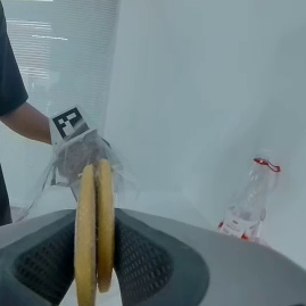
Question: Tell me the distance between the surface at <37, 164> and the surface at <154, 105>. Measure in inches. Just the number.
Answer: 42.7

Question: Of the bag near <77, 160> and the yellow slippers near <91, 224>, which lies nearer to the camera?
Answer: yellow slippers

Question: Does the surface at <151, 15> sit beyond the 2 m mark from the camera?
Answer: no

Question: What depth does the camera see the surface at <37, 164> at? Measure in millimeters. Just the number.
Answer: 1242

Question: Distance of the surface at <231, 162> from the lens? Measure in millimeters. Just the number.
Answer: 552

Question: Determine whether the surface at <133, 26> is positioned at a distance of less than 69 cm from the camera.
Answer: no

